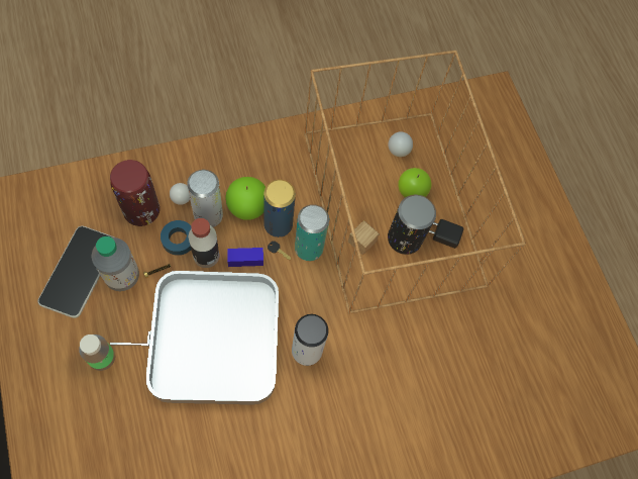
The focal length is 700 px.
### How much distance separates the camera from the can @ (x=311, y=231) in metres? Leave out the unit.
1.16

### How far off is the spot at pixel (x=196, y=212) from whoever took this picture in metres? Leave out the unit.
1.24

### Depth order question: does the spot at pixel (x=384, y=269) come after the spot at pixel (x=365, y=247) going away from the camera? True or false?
false

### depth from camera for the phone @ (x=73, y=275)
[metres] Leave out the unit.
1.23

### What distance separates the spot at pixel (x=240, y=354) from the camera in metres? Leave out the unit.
1.20

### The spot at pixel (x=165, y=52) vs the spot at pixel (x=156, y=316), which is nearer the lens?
spot at pixel (x=156, y=316)

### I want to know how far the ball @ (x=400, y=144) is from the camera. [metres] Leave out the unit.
1.34

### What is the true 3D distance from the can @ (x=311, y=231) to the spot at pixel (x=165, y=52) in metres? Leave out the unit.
1.25

